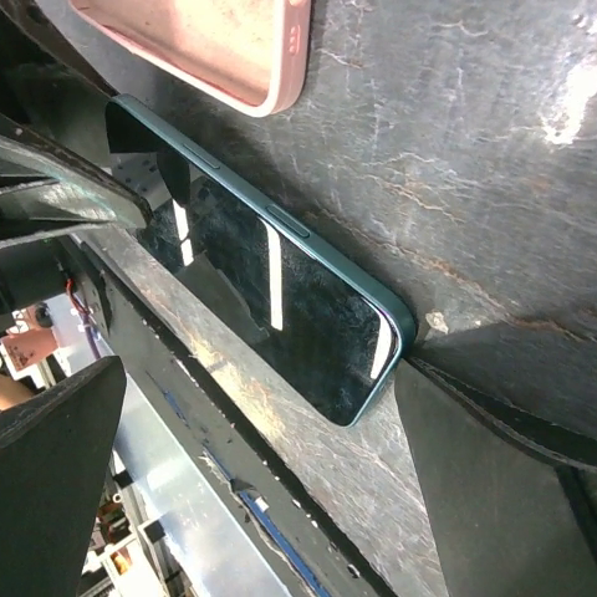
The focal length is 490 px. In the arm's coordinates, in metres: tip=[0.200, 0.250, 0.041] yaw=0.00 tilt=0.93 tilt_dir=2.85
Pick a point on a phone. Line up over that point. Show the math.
Phone: pixel (312, 314)
Where the gripper would land: (324, 332)
Gap right in the picture ≈ -0.005 m
Gap up in the picture ≈ 0.004 m
Picture right, in the arm's axes = (cos(yaw), sin(yaw)) = (cos(0.00), sin(0.00)) = (1.000, 0.000)
Picture up, in the arm's axes = (-sin(yaw), cos(yaw)) = (0.000, 1.000)
Move = gap right * picture right + gap up * picture up = -0.005 * (1.000, 0.000) + 0.004 * (0.000, 1.000) = (-0.005, 0.004) m
Target = tip + move = (0.200, 0.250) + (-0.005, 0.004) = (0.195, 0.254) m
Length of the move = sqrt((-0.005)^2 + 0.004^2) = 0.006 m
Lined up already (within 0.02 m)? 0.006 < 0.02, so yes
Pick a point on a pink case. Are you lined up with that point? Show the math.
Pink case: pixel (240, 50)
Where the gripper would land: (324, 332)
Gap right in the picture ≈ -0.051 m
Gap up in the picture ≈ 0.078 m
Picture right, in the arm's axes = (cos(yaw), sin(yaw)) = (cos(0.00), sin(0.00)) = (1.000, 0.000)
Picture up, in the arm's axes = (-sin(yaw), cos(yaw)) = (0.000, 1.000)
Move = gap right * picture right + gap up * picture up = -0.051 * (1.000, 0.000) + 0.078 * (0.000, 1.000) = (-0.051, 0.078) m
Target = tip + move = (0.200, 0.250) + (-0.051, 0.078) = (0.149, 0.328) m
Length of the move = sqrt((-0.051)^2 + 0.078^2) = 0.093 m
Lined up (within 0.02 m)? 0.093 >= 0.02, so no
